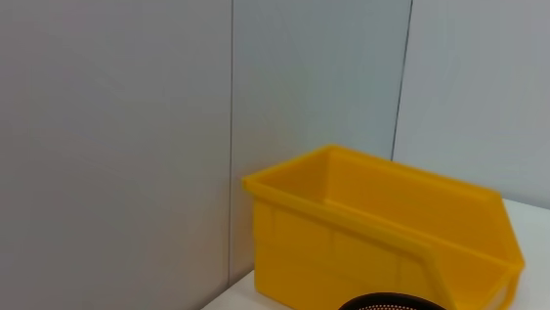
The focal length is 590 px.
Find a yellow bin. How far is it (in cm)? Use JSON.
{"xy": [350, 224], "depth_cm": 47.1}
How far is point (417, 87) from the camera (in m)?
0.867
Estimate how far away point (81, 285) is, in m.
0.422
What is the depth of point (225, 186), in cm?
54.5
